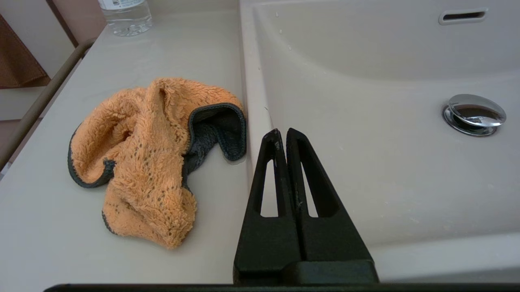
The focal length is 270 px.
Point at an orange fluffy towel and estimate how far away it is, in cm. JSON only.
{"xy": [141, 154], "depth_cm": 18.1}
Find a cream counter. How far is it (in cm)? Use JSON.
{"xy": [48, 227], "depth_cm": 20.2}
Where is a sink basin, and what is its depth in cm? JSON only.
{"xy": [366, 162], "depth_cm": 28.8}
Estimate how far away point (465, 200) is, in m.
0.256
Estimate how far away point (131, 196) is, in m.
0.177
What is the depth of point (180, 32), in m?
0.469
